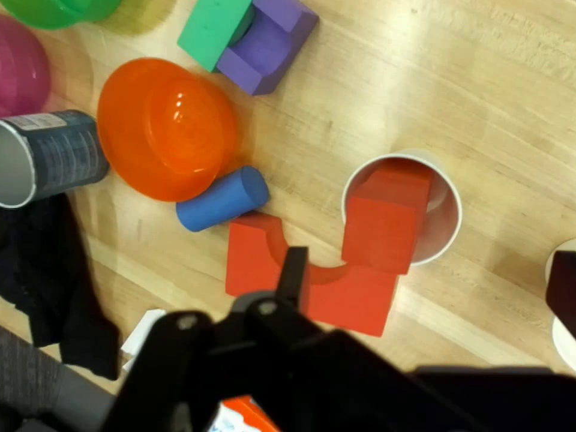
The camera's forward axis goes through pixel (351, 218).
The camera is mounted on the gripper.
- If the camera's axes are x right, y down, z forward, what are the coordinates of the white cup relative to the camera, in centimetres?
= [6.4, 1.6, 29.5]
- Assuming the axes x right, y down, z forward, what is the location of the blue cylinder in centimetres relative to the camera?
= [-11.1, -1.3, 37.7]
